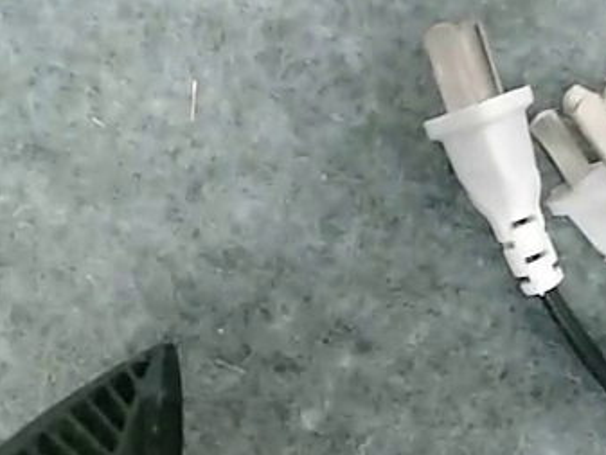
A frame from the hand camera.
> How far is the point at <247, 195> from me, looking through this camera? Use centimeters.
15.8
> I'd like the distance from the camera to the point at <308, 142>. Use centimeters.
16.3
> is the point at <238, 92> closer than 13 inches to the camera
yes
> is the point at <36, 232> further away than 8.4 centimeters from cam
yes
